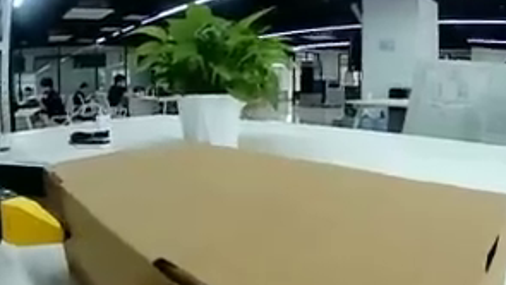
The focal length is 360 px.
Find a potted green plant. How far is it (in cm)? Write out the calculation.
Position in the image: (216, 60)
Edge pixels: (176, 93), (270, 38)
Size in the image = sqrt((270 - 176)^2 + (93 - 38)^2) = 109 px
Actual size: about 24.5 cm
Distance = focal length * actual size / size in the image = 360 * 24.5 / 109 = 80.9 cm
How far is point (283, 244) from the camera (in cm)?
12.1
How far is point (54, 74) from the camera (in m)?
4.99
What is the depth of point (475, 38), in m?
5.20
